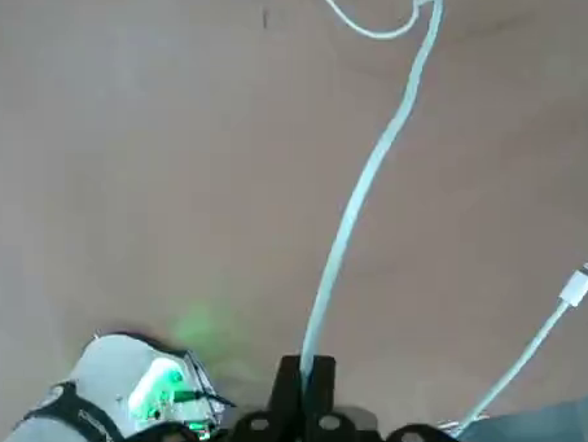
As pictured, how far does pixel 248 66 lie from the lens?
0.520 metres

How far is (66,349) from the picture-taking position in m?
0.729

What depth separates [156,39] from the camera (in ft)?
1.762

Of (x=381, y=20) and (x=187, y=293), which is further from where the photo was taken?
(x=187, y=293)

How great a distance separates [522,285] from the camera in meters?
0.519

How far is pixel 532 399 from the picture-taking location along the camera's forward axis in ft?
1.844

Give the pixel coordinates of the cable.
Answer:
[367,180]

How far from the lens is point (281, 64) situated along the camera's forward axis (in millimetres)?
510

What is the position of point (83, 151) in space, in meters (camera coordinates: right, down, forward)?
(-0.245, -0.082, 0.608)

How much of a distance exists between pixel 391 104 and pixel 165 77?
244mm

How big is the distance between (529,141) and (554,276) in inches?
5.84

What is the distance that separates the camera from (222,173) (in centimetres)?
56.9

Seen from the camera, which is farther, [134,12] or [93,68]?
[93,68]

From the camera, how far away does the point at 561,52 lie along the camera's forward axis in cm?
43.5

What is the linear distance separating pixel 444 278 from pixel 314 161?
19.1 cm

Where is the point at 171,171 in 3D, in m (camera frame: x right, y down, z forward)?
(-0.138, -0.056, 0.586)

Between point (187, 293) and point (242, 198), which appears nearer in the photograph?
point (242, 198)

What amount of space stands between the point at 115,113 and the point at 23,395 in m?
0.482
